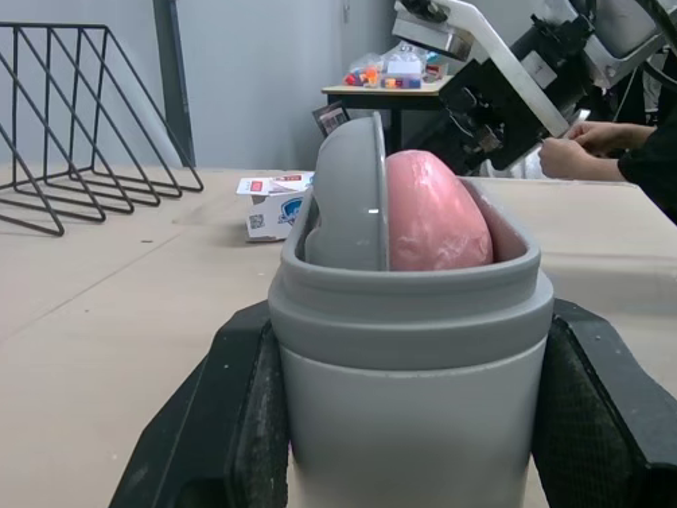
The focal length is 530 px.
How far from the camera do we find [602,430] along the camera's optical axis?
0.061 meters

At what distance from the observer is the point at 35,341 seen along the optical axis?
0.276 m

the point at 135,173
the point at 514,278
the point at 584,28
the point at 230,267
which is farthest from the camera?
the point at 135,173

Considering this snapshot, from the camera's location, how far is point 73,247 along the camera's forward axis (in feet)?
1.340

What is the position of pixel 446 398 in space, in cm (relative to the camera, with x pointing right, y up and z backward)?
(1.4, -1.9, -6.8)

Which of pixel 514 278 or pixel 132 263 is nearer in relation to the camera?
pixel 514 278

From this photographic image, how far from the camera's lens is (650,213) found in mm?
446

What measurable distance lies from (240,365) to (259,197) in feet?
1.064

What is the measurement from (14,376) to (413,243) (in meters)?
0.238

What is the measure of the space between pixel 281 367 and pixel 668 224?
17.38 inches

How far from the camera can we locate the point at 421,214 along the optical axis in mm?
80

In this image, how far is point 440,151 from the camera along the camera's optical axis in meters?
0.306

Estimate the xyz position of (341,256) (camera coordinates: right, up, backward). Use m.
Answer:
(0.000, -0.001, -0.078)

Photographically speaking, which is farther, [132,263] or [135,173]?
[135,173]

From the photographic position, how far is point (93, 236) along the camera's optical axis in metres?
0.430

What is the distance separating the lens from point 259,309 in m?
0.087

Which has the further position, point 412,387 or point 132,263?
point 132,263

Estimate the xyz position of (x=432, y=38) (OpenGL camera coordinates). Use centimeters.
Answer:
(4.9, 11.1, -27.4)

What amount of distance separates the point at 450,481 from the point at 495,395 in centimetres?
1.5

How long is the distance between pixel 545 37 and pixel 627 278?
0.509ft

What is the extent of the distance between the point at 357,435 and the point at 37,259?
382 millimetres

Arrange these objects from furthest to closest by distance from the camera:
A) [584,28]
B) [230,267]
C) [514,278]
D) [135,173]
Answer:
1. [135,173]
2. [230,267]
3. [584,28]
4. [514,278]

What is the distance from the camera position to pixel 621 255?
35.6 centimetres
